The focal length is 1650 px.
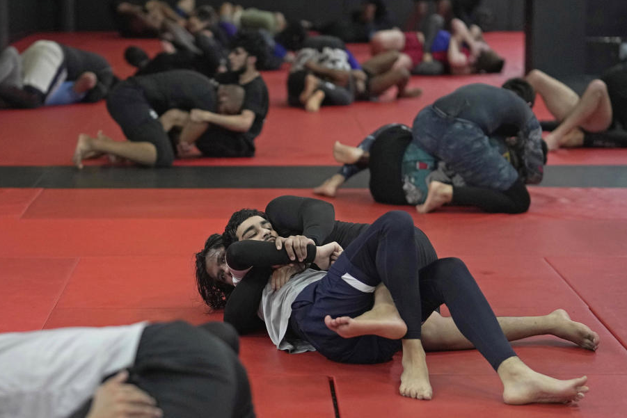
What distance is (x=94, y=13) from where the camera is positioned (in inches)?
1183

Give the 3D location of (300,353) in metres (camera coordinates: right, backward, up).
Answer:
(-0.05, -6.14, -0.54)

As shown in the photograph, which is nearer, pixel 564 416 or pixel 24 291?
pixel 564 416

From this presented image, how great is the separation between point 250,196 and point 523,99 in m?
1.84

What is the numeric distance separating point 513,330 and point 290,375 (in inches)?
37.5

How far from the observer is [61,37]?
2766 centimetres

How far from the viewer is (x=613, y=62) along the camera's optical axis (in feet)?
63.5

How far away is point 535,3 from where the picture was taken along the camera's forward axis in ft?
61.2

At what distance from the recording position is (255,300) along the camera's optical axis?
6220 mm

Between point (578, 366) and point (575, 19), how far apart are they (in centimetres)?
1327

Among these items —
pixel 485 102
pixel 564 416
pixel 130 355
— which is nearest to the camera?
pixel 130 355

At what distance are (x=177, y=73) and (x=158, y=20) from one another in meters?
14.9

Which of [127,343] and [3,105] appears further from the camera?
[3,105]

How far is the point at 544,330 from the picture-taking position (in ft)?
20.5

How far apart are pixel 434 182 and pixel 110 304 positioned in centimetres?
312

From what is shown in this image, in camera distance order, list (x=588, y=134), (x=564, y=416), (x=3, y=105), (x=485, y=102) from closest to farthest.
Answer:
1. (x=564, y=416)
2. (x=485, y=102)
3. (x=588, y=134)
4. (x=3, y=105)

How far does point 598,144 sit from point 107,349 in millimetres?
10054

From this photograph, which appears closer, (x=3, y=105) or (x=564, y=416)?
(x=564, y=416)

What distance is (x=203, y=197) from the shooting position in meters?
10.5

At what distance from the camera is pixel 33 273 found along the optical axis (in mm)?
7694

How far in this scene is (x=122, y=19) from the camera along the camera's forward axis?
1089 inches

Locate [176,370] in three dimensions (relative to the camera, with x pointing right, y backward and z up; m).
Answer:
(-0.32, -3.81, -0.37)

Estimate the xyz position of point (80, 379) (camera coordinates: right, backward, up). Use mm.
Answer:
(-533, -3770, -390)
